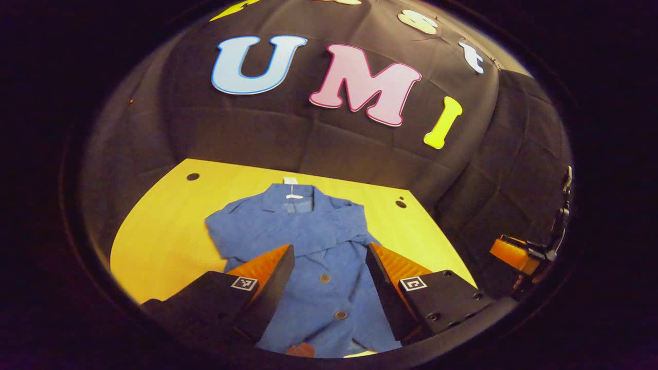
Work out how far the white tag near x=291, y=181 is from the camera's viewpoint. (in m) 0.606 m
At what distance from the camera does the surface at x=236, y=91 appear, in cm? 39.3 cm
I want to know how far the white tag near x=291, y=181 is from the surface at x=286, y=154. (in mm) 116 mm
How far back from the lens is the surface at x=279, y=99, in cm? 44.0 cm
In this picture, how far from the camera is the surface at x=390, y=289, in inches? 3.0 in
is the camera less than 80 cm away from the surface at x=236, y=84 yes
